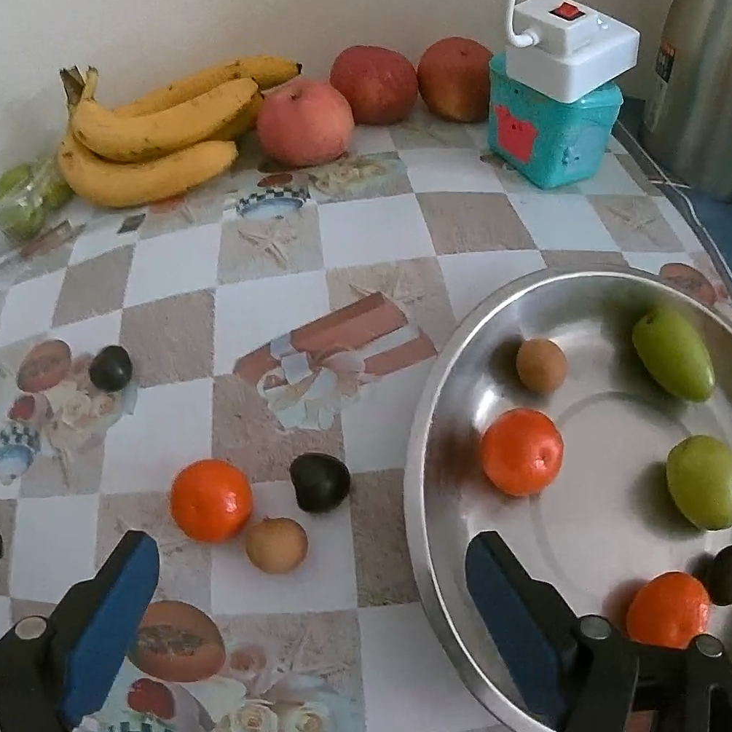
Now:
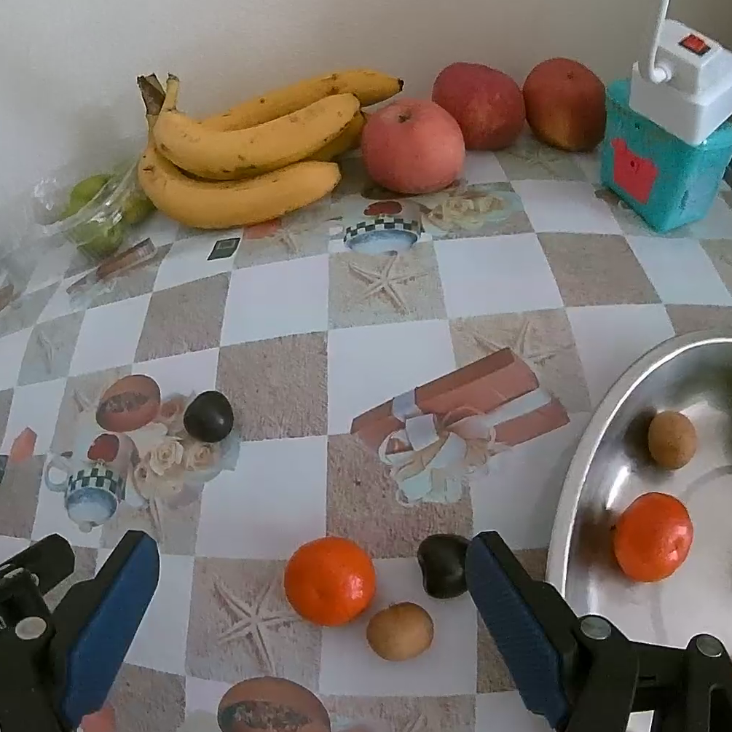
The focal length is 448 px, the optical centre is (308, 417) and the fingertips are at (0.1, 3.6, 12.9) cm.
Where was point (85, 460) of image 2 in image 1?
[6, 421]
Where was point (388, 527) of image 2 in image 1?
[267, 454]
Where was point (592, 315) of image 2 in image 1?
[464, 260]
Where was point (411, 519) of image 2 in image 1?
[287, 446]
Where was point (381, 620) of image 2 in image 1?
[257, 534]
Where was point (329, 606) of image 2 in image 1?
[206, 519]
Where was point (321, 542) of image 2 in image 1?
[200, 463]
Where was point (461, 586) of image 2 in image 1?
[332, 500]
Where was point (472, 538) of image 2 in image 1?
[344, 460]
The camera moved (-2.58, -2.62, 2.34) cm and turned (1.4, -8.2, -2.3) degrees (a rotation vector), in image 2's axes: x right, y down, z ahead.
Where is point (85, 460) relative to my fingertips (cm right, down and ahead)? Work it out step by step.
Match in image 1: (6, 421)
Lens distortion: too large to triangulate
Depth by eye ≈ 26.2 cm
Right of the camera ≈ -14.4 cm
Down from the camera ≈ 2.8 cm
Offset = (right, down, depth) - fingertips = (-14.4, 2.8, 26.2) - (0.1, 3.6, 12.9) = (-14.5, -0.8, 13.3) cm
Between the fingers? no
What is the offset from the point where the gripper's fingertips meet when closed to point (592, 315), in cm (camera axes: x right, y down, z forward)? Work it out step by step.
Match in image 1: (464, 260)
Lens distortion: too large to triangulate
Depth by eye ≈ 20.4 cm
Right of the camera ≈ 15.5 cm
Down from the camera ≈ -5.6 cm
Offset = (right, down, depth) - fingertips = (15.5, -5.6, 20.4) - (0.1, 3.6, 12.9) = (15.4, -9.2, 7.5) cm
Between the fingers? no
